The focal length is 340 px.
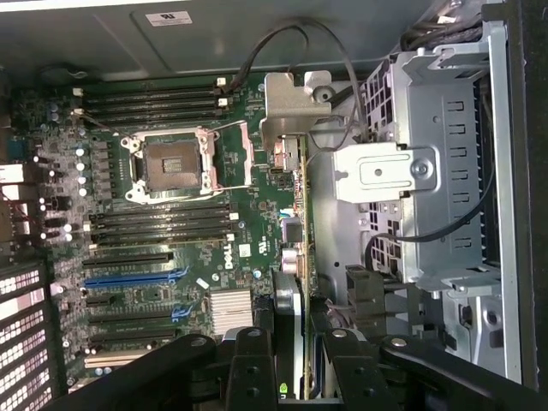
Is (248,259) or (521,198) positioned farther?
(248,259)

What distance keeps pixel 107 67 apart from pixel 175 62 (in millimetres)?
65

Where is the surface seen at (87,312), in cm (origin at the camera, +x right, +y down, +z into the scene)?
(-19.7, 11.0, 35.5)

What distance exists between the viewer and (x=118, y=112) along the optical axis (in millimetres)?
346

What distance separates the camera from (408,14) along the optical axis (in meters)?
0.262

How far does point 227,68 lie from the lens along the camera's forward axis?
0.338 m

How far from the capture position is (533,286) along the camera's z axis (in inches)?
8.43

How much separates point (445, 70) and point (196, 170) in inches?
9.42

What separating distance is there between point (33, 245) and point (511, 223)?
1.393 feet

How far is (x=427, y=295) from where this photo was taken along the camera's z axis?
0.281 meters

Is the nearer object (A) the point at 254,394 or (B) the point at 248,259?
(A) the point at 254,394

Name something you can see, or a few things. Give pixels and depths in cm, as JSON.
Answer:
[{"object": "motherboard", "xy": [172, 223], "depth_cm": 35.2}]

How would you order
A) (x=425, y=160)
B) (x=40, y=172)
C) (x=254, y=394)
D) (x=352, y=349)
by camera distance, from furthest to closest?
(x=40, y=172), (x=425, y=160), (x=352, y=349), (x=254, y=394)

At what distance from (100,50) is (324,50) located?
19.8 cm

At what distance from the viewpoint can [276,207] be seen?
356 mm

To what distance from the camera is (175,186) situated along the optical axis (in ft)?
1.149

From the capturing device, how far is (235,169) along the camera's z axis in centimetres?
35.4

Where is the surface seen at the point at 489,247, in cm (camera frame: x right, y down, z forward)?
(18.3, 3.2, 28.3)
